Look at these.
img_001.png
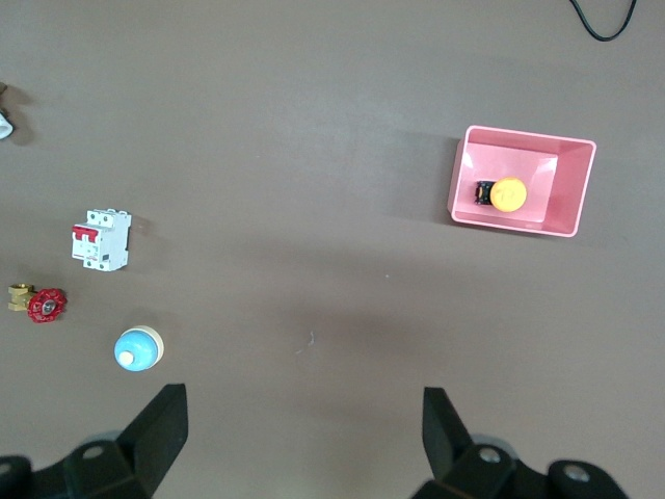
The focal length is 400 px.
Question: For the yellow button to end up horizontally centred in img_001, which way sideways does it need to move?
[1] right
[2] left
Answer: 2

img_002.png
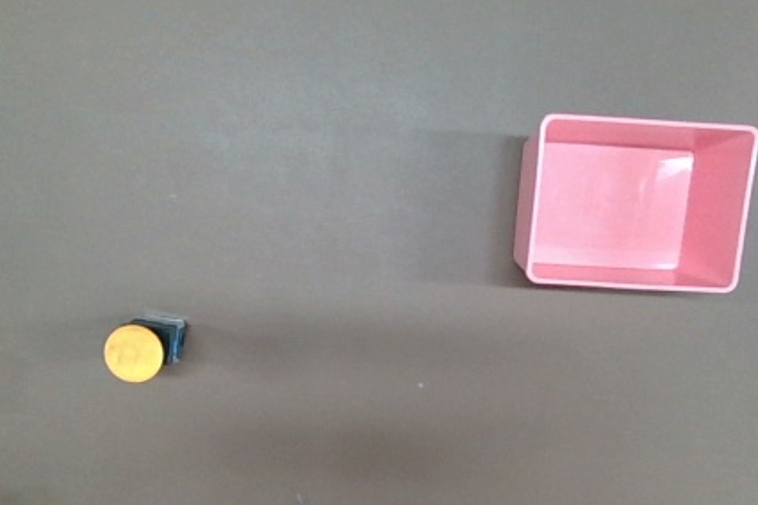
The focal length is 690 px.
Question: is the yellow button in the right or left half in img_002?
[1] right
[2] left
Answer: 2

